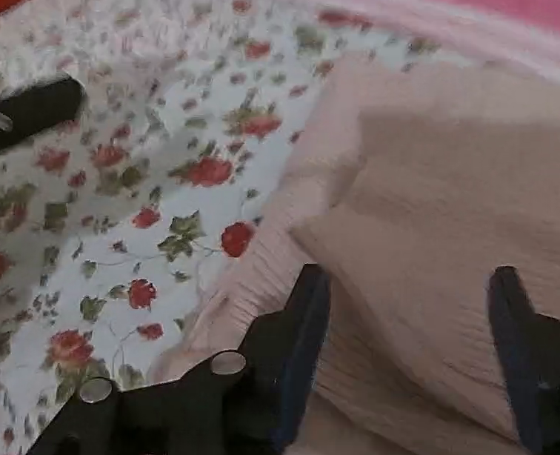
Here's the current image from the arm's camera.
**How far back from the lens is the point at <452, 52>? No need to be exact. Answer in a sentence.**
The depth is 25 centimeters.

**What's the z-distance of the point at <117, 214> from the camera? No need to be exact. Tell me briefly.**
Roughly 22 centimeters from the viewpoint.

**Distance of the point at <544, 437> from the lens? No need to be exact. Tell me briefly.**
Somewhere near 6 centimeters.

